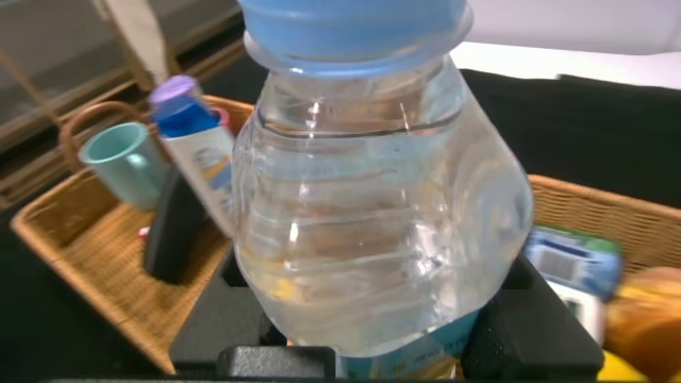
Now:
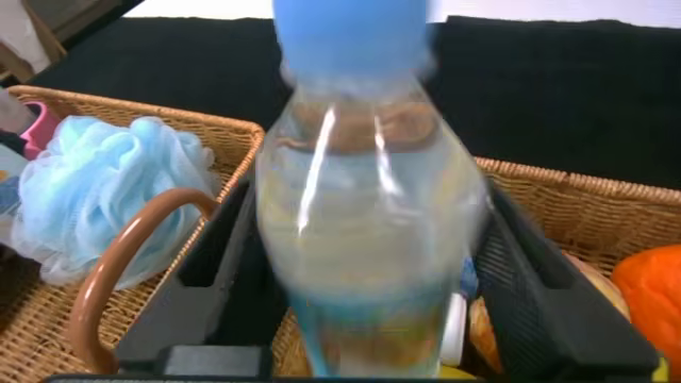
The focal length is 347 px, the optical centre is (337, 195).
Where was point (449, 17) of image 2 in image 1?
[560, 76]
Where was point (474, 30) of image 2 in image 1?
[586, 89]
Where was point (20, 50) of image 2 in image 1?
[150, 64]
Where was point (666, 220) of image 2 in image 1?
out of view
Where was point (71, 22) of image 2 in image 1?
[185, 44]
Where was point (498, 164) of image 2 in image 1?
[630, 199]
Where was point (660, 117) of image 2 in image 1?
out of view
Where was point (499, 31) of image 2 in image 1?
[611, 92]
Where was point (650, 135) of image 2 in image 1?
out of view
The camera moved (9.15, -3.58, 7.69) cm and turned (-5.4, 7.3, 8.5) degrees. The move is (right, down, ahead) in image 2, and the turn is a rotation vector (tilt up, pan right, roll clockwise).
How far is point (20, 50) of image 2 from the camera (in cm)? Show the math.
Match in image 1: (150, 64)
Lens distortion: small
Without the rotation = (150, 64) rotated by (5.4, -7.3, -8.5) degrees = (56, 49)
Shift in x = 56 − 20 = 36 px
Pixels from centre = 56 − 337 = -281 px
Depth = (focal length × move right − pixels from centre × move ahead) ÷ shift = (347 × 9.15 − (-281) × 7.69) ÷ 36 = (3175.05 − (-2160.89)) ÷ 36 = 5335.94 ÷ 36 = 148.2 cm
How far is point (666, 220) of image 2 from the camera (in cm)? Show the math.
Match in image 1: out of view, so can't triangulate
Estimated depth ≈ 20.7 cm
